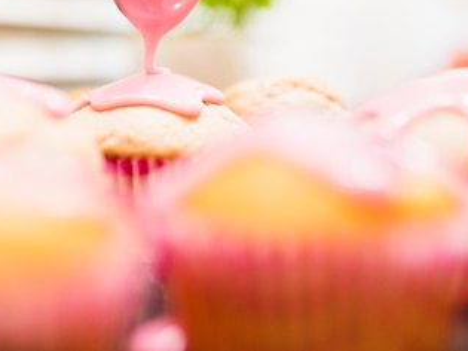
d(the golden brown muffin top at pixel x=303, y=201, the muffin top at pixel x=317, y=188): 0.4 centimetres
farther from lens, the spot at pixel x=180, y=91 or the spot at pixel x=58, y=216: The spot at pixel x=180, y=91
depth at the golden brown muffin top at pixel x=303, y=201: 32.3 centimetres
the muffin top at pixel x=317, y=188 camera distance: 32.4 centimetres
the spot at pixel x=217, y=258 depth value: 32.7 centimetres
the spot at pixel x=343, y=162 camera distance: 32.6 centimetres
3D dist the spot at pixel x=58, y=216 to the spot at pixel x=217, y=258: 4.5 centimetres
